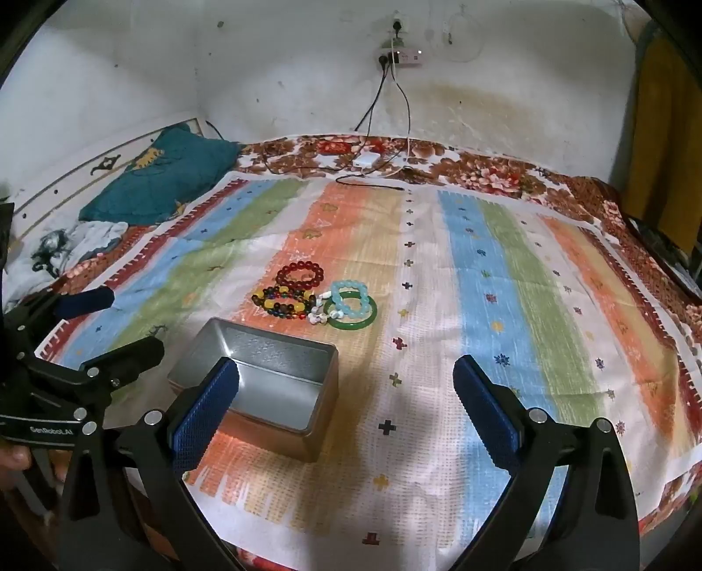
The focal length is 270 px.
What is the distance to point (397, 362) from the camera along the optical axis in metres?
0.300

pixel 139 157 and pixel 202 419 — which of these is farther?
pixel 139 157

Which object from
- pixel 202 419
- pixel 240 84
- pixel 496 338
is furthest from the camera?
pixel 240 84

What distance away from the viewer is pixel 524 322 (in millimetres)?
347

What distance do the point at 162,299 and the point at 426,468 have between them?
446mm

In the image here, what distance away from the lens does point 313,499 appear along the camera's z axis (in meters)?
0.176

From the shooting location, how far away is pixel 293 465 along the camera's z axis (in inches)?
7.99

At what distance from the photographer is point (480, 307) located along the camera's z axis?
371mm

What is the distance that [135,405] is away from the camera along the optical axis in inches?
8.71

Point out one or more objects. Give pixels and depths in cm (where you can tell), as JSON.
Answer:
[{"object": "teal pillow", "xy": [167, 180], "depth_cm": 64.4}, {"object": "dark red bead bracelet", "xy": [301, 275]}, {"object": "pale blue bead bracelet", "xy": [349, 299]}, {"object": "multicoloured bead bracelet", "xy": [284, 303]}, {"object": "open empty metal tin", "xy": [268, 387], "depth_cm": 27.0}, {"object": "white charger", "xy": [367, 160], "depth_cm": 90.2}]

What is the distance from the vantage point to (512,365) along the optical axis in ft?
0.958

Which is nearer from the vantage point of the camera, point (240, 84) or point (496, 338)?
point (496, 338)

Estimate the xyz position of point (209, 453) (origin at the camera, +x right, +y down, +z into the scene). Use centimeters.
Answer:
(-13.5, 16.0, 20.0)

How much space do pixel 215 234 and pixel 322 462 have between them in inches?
20.35

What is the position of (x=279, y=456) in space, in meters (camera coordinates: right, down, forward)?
(-0.066, 0.156, 0.209)

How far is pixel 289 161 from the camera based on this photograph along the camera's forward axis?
914 millimetres

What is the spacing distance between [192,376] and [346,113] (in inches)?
43.54

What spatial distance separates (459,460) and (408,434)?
60mm
